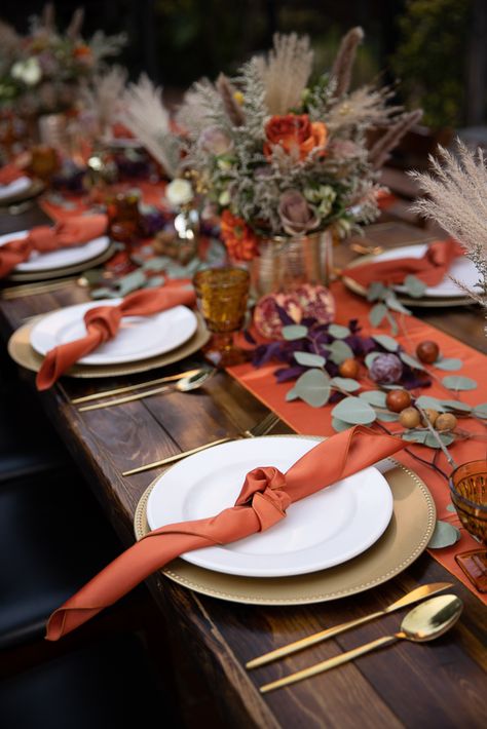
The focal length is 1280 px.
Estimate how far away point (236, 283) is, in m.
1.839
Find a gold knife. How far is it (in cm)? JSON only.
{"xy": [348, 625], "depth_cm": 126.0}
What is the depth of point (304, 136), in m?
1.868
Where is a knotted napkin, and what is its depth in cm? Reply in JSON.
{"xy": [231, 521], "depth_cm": 133.6}
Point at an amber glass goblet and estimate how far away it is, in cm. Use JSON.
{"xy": [223, 310], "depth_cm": 184.5}
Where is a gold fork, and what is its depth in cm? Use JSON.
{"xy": [250, 432], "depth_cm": 164.9}
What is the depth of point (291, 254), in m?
2.009
